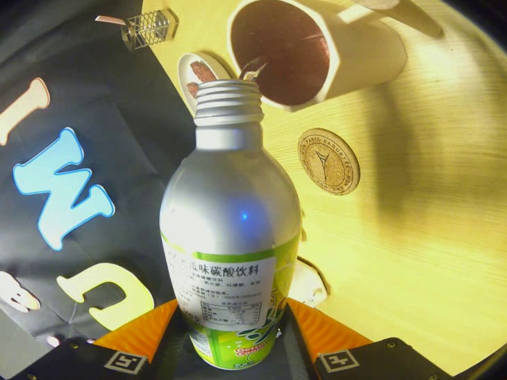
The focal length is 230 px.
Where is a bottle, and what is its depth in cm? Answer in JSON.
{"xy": [231, 230], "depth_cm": 7.6}
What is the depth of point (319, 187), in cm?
32.3
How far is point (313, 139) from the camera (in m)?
0.27
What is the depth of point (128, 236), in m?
0.64
